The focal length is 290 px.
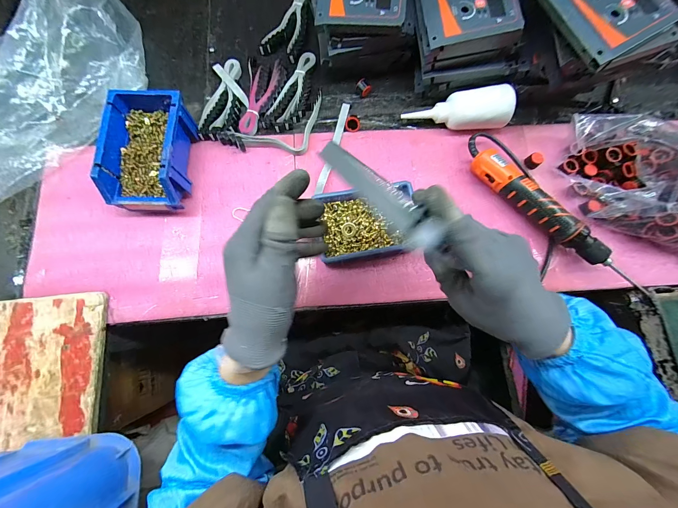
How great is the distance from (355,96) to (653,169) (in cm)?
45.9

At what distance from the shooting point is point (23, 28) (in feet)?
1.45

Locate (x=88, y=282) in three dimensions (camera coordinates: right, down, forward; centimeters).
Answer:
(-35.4, 4.1, 40.9)

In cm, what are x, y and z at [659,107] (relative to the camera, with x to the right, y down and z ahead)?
(54.4, -24.8, 49.2)

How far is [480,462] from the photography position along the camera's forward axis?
0.20 m

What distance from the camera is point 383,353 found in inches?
21.38

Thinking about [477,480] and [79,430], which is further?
[79,430]

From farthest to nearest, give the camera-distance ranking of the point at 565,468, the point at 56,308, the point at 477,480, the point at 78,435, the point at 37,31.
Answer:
the point at 37,31 > the point at 56,308 > the point at 78,435 > the point at 565,468 > the point at 477,480

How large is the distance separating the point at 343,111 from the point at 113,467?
567 millimetres

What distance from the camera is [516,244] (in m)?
0.23

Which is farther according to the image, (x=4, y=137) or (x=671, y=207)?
(x=4, y=137)

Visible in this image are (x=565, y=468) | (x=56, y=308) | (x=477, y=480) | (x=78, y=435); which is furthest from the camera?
(x=56, y=308)

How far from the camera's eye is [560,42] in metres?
0.38

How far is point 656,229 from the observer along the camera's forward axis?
1.388 feet

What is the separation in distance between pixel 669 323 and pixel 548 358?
343 millimetres

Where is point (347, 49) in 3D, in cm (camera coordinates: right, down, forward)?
(1.3, -31.5, 44.5)

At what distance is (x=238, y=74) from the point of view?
0.50 m

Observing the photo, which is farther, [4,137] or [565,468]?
[4,137]

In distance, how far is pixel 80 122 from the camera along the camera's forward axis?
1.540ft

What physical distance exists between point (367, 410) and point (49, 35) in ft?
2.31

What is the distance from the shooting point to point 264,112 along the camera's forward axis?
47.5 centimetres

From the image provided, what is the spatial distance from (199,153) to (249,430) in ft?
1.33

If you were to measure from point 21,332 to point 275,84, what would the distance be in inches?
20.25
